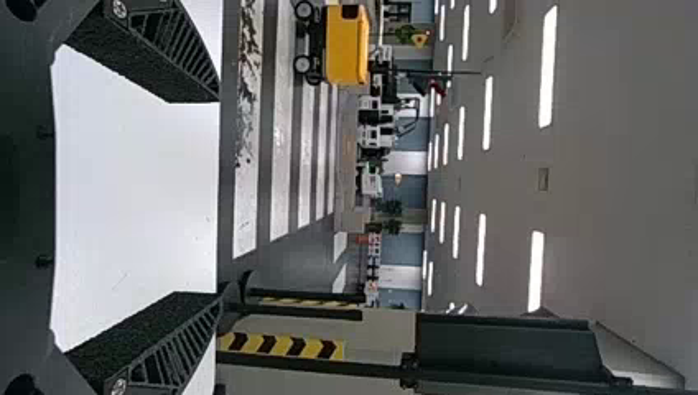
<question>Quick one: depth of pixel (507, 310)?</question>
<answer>around 4.750 meters</answer>
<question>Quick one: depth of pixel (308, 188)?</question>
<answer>around 4.406 meters</answer>
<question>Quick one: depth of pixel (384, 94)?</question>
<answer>around 9.635 meters</answer>
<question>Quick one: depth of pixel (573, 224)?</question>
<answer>around 3.210 meters</answer>
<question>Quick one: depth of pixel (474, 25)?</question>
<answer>around 7.584 meters</answer>
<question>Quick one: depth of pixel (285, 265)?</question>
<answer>around 3.621 meters</answer>
